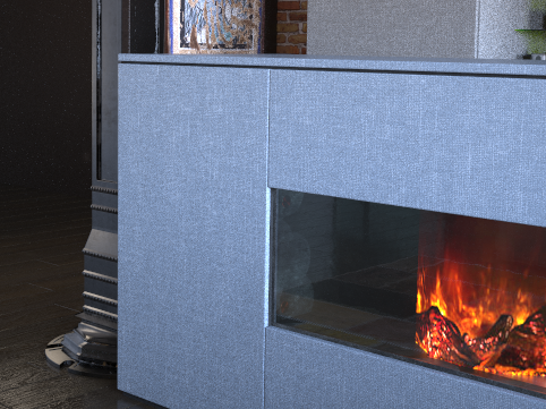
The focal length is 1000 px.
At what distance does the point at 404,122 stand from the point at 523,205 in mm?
274

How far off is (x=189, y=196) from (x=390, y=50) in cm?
255

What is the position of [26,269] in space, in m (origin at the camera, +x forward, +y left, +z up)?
(3.83, 0.94, -0.25)

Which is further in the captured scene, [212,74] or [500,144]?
[212,74]

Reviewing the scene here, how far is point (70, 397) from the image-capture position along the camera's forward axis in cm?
248

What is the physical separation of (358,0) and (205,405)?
2840 mm

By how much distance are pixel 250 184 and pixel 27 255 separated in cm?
217

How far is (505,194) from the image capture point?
1.74 meters

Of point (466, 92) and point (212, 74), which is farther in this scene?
point (212, 74)

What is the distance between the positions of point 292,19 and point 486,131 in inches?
167

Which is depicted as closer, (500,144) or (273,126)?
(500,144)

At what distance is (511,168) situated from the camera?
1.72 metres

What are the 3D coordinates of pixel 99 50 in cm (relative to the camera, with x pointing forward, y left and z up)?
(270, 47, 42)

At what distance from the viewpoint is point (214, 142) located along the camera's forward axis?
2189 mm

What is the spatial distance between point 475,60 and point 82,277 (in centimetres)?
208

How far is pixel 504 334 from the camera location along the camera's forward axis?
1794 millimetres

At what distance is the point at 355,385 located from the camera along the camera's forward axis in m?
2.00

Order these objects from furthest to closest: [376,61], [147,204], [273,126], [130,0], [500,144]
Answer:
[130,0]
[147,204]
[273,126]
[376,61]
[500,144]

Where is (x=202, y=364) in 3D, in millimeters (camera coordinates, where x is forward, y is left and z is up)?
(2288, 160, -359)

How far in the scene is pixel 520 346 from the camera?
1.78 meters

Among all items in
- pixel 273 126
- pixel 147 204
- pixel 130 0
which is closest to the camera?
pixel 273 126

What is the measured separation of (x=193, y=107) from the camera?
7.29 feet

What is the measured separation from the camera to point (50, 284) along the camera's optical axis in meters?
3.59
